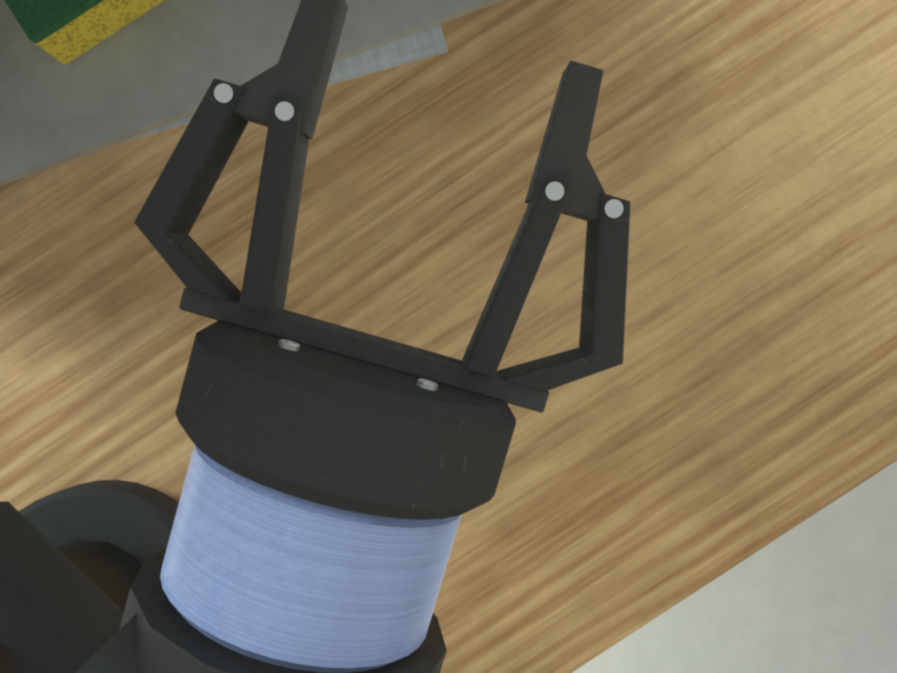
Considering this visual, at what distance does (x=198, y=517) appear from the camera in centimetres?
18.8

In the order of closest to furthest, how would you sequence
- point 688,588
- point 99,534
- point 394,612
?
point 394,612
point 99,534
point 688,588

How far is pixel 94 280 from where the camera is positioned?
51.1 cm

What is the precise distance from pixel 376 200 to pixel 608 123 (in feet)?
0.504

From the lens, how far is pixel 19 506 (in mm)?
509

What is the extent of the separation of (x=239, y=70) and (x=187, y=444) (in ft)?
0.770

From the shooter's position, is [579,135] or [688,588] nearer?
[579,135]

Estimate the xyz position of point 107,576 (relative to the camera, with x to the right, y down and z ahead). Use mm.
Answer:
(-182, 128, 433)

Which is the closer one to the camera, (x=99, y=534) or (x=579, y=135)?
(x=579, y=135)

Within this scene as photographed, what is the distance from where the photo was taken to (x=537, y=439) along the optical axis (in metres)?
0.506

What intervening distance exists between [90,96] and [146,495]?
24.8 cm

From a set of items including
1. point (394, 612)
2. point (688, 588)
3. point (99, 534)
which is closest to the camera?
point (394, 612)

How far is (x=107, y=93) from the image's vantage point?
50.2 centimetres

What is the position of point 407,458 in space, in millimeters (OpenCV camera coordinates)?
(-9, 26, 173)

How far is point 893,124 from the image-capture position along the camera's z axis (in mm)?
507

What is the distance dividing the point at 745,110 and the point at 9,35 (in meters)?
0.461

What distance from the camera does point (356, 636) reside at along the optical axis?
0.184 meters

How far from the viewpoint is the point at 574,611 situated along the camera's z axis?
503 millimetres

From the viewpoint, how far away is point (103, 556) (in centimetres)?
45.2

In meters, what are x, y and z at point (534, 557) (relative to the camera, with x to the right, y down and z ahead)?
(0.054, 0.137, 0.504)

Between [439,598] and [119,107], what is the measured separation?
1.192 feet

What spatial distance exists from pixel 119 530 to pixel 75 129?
0.807ft
